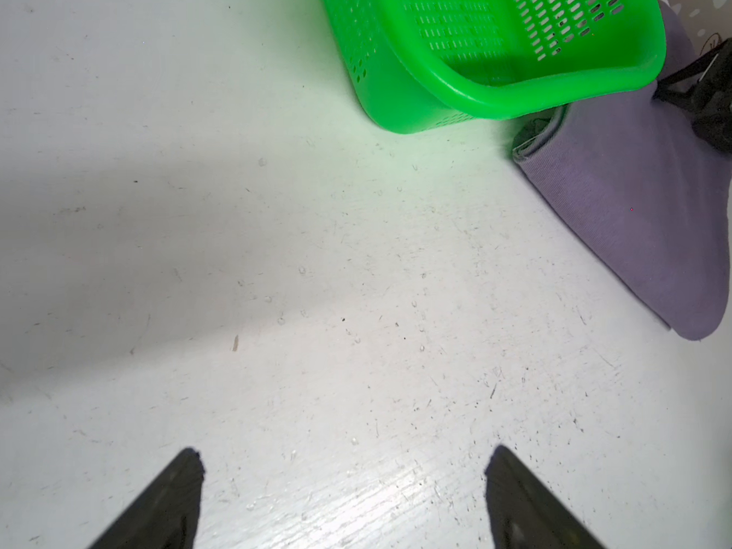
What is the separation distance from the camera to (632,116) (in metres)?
0.385

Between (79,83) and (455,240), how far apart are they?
0.259 m

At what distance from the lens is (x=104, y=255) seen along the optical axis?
182mm

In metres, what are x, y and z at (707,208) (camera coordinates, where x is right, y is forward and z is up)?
(0.380, 0.434, 0.070)

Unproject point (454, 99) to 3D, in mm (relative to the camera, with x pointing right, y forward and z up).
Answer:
(43, 182, 82)

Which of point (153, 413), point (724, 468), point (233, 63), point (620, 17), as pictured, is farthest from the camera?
point (724, 468)

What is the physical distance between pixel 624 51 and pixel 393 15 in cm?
23.5

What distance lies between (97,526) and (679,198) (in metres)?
0.539

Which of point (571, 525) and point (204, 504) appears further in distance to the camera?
point (204, 504)

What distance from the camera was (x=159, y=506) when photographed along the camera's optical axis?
73 mm

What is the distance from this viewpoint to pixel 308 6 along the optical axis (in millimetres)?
263

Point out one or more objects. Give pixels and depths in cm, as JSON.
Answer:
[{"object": "green basket", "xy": [528, 98], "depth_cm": 20.4}]

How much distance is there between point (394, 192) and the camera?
0.271m

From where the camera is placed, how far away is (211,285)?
0.203 metres

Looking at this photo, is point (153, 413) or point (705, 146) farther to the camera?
point (705, 146)

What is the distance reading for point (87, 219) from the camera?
0.181 metres

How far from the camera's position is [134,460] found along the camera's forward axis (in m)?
0.176

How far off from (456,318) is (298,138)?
16.4 cm
